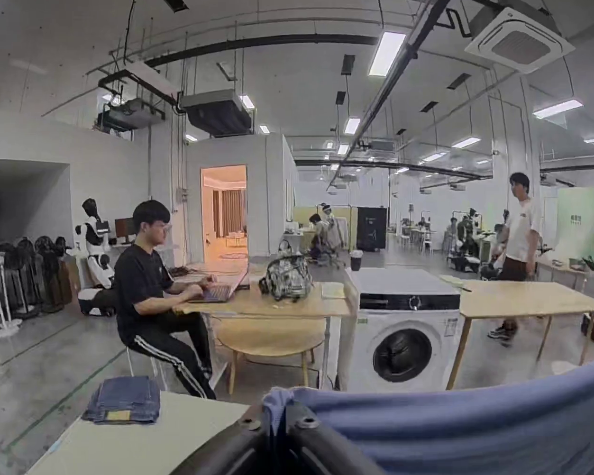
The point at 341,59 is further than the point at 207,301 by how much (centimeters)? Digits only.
456

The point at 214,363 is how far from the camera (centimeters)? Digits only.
170

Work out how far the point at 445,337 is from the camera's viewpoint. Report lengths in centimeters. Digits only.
129

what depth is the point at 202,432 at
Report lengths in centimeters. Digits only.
65

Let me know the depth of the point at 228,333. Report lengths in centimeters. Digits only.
170

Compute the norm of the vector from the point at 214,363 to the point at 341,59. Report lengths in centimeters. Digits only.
716

